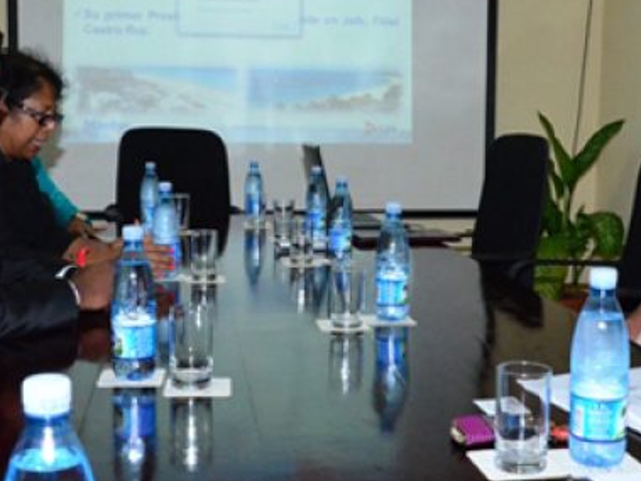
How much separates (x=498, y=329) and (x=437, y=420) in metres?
0.64

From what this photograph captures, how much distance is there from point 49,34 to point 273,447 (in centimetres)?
454

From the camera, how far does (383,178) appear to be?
5.74 m

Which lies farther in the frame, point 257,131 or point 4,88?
point 257,131

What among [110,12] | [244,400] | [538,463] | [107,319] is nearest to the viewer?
[538,463]

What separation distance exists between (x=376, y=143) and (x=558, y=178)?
41.8 inches

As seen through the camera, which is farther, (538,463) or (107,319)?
(107,319)

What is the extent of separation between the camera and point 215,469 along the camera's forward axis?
3.93 feet

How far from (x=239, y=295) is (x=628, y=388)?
1.17 m

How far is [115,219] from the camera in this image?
4200 millimetres

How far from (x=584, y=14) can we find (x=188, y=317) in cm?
484

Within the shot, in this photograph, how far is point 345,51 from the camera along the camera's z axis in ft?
18.4

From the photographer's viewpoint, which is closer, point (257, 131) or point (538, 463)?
point (538, 463)

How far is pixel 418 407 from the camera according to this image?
4.78 feet

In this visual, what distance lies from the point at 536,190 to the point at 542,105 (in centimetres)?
258

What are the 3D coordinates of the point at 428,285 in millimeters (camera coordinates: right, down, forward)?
(278, 114, 2538)

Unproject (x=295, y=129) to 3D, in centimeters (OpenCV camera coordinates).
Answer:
(-14, -63, 563)

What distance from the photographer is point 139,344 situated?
1.59 meters

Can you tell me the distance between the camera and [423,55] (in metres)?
5.70

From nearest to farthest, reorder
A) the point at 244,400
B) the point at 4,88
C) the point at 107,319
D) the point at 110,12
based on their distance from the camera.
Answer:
the point at 244,400 < the point at 107,319 < the point at 4,88 < the point at 110,12

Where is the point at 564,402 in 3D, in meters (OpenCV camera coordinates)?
(0.36, 0.24, 1.46)

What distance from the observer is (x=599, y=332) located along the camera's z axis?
1328mm

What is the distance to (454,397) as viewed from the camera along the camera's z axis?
1510mm
